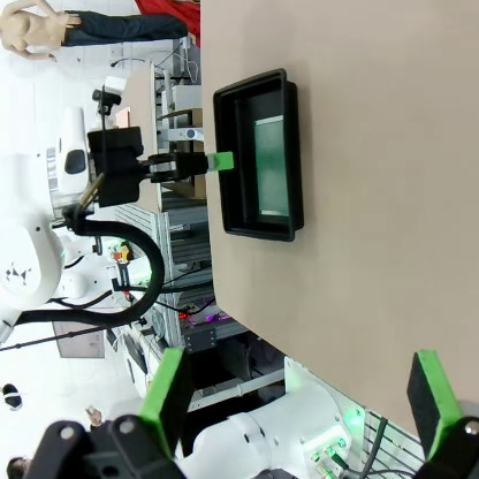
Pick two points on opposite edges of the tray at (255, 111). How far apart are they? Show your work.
Physical size ≈ 19.4 cm
Opposite edges: (253, 78), (263, 238)
Size in the image = sqrt((263 - 253)^2 + (238 - 78)^2) = 160 px
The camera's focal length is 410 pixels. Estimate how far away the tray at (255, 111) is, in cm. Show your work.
Depth = focal length * physical size / size in the image = 410 * 19.4 / 160 = 49.7 cm
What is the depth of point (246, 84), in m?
0.459
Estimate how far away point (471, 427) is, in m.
0.089
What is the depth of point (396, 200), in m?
0.349
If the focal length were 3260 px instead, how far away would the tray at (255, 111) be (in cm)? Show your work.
Depth = focal length * physical size / size in the image = 3260 * 19.4 / 160 = 395.3 cm
